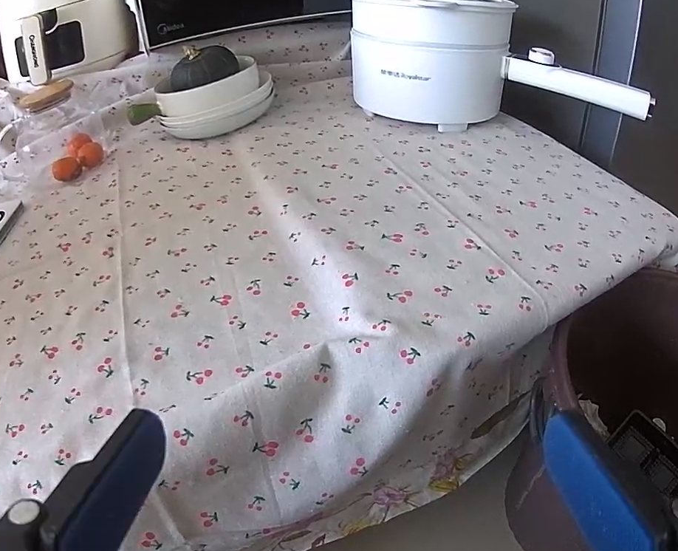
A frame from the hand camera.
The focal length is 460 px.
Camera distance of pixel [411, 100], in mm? In this image, the depth of pixel [411, 100] is roughly 543 mm.
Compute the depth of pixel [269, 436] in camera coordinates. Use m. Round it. The z-distance from the camera to pixel [269, 436] is 0.27 m.
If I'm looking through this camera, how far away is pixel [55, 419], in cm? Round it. Pixel [55, 419] has a depth from the camera of 26 cm.
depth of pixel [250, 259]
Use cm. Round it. The estimated depth of pixel [250, 259] from the camera is 39 cm.
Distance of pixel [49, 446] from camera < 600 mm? yes
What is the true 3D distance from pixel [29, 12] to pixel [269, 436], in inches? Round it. Straight-line distance, pixel [29, 12] to pixel [269, 436]: 29 in.
